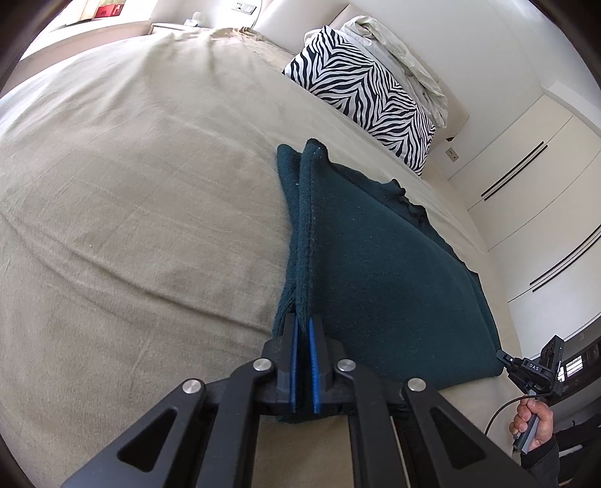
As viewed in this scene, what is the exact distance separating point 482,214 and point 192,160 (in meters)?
2.358

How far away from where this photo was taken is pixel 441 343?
209mm

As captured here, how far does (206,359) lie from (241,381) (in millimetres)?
38

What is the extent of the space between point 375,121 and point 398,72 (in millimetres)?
334

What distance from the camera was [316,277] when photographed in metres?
0.154

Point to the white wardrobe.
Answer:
(533,180)

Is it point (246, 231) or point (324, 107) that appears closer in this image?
point (246, 231)

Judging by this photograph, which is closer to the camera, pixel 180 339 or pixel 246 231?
pixel 180 339

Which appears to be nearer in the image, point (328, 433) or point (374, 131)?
point (328, 433)

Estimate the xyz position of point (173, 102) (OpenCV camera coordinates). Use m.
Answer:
(-0.132, -0.162, 0.170)

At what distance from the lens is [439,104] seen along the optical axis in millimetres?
712

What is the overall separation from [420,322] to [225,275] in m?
0.187

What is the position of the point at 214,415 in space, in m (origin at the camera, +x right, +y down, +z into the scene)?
(-0.029, 0.052, 0.061)

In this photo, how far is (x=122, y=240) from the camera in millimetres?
95

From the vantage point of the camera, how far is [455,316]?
0.248m

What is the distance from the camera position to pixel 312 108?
0.409 metres

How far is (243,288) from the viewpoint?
12.8 cm

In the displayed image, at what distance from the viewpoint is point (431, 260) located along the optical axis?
276 millimetres
